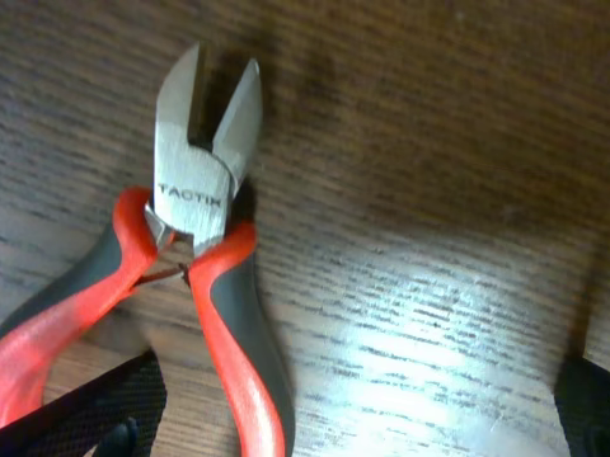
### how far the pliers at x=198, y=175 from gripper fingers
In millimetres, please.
58 millimetres

